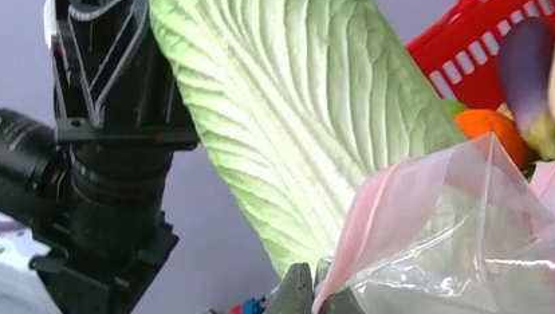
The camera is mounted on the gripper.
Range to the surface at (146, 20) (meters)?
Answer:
0.268 m, roughly.
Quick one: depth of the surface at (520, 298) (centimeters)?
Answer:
Somewhere near 14.0 cm.
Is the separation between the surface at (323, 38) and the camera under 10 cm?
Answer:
No.
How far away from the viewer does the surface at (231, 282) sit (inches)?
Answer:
Somewhere near 35.2 in.
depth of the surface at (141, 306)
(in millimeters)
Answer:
Close to 865 mm.
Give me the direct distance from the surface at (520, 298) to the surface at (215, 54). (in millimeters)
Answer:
My estimate is 122 mm.
